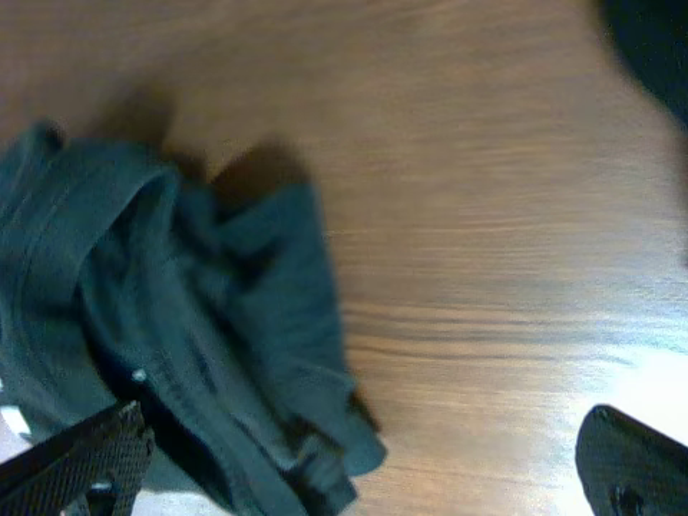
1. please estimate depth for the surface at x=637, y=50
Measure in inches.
I'd say 6.9 inches.
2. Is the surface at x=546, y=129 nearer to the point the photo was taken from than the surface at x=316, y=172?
Yes
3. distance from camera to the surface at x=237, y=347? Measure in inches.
About 8.4 inches.
